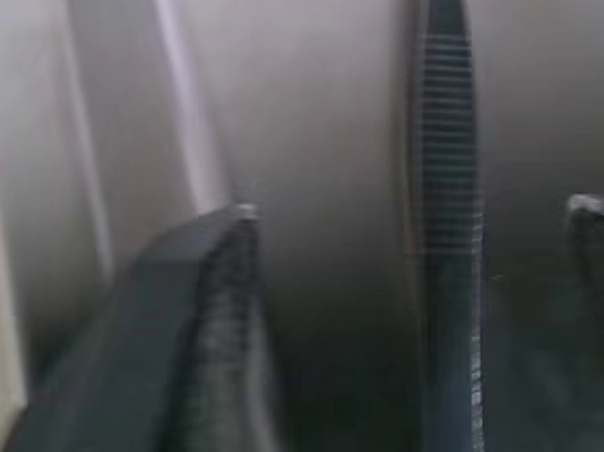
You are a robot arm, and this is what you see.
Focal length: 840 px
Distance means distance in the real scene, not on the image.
Distance between pixel column 355, row 146 and pixel column 483, row 431 please
Just about 0.042 m.
Looking at this photo, would you say pixel column 511, row 90 is nearer to the camera than pixel column 71, row 165?
no
Tell me how far into the scene pixel column 483, row 431 sits, measured from the camera.
Depth: 0.105 m.
How far from the camera would you say pixel column 167, row 52 is?
0.123 m from the camera.
Give me the range from the camera to pixel column 216, row 139.
About 0.120 m from the camera.
How distant is pixel column 267, row 431 from pixel column 216, row 139?
It's about 0.041 m.
is the camera less than 0.3 m away from pixel column 355, row 146
yes
Give the depth of pixel column 267, row 431 relative to the camera.
I'd estimate 0.104 m.
